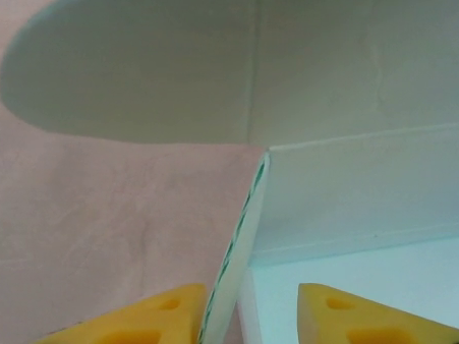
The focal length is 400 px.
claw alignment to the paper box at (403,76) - 2.4 cm right, 5.5 cm up
